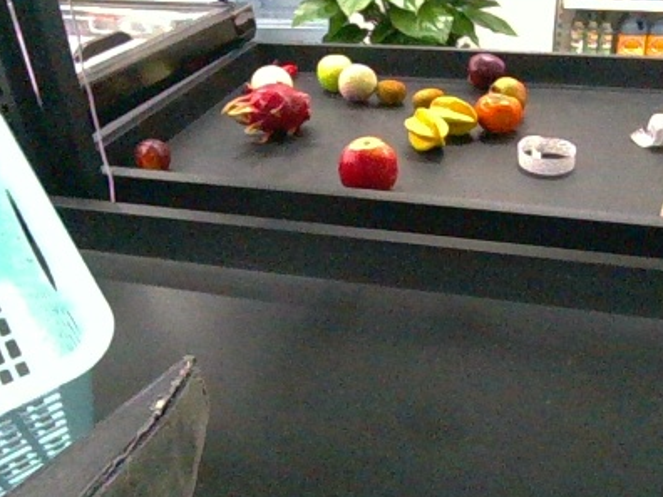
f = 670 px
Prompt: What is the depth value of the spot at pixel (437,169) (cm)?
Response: 112.6 cm.

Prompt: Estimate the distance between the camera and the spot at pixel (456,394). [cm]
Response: 67.8 cm.

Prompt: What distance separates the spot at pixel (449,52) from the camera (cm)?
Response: 150.3 cm.

